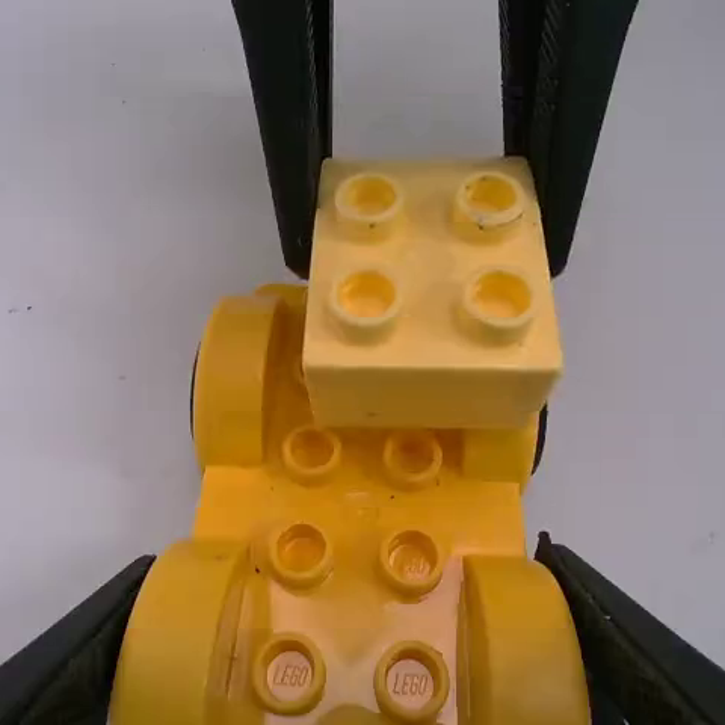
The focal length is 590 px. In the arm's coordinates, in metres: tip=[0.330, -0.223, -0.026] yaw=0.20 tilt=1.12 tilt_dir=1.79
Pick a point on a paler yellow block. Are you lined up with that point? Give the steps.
Paler yellow block: at (432, 333)
Where the gripper would land if lowered vertically: (349, 582)
Offset right in the image ≈ 0.013 m
Offset up in the image ≈ 0.018 m
Image right, in the arm's axes = (cos(yaw), sin(yaw)) = (cos(0.20), sin(0.20)) = (0.980, 0.199)
Image up, in the arm's axes = (-sin(yaw), cos(yaw)) = (-0.199, 0.980)
Move = offset right × image right + offset up × image up = 0.013 × (0.980, 0.199) + 0.018 × (-0.199, 0.980) = (0.009, 0.020) m
Target = tip + move = (0.330, -0.223) + (0.009, 0.020) = (0.339, -0.203) m
Distance to move = √(0.009² + 0.020²) = 0.022 m
Lined up (within 0.02 m)? 0.022 ≥ 0.02, so no
